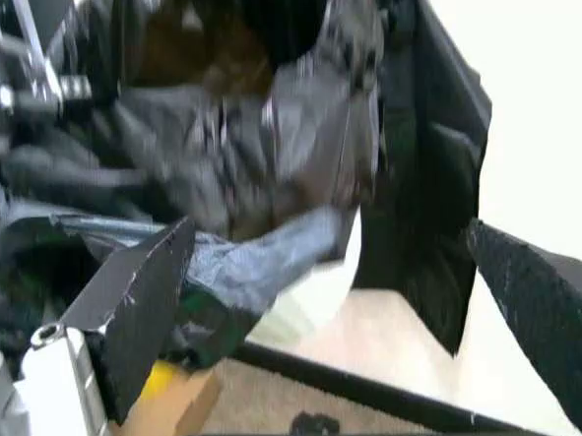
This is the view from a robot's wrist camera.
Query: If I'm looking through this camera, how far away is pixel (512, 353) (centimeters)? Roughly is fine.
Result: 48 cm
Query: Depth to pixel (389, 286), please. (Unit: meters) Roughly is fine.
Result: 0.53 m
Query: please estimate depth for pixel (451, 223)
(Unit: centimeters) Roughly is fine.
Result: 42 cm
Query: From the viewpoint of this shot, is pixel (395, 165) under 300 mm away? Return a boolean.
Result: false
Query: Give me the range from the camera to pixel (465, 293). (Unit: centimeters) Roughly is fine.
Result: 43 cm
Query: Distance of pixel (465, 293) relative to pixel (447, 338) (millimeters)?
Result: 82 mm
